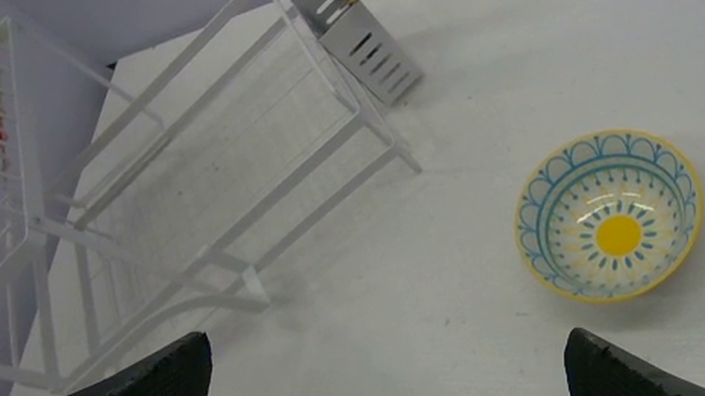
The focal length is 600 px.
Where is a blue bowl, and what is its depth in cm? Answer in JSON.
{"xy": [610, 213], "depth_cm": 42.6}
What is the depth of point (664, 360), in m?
0.393
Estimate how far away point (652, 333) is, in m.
0.402
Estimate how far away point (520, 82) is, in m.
0.527
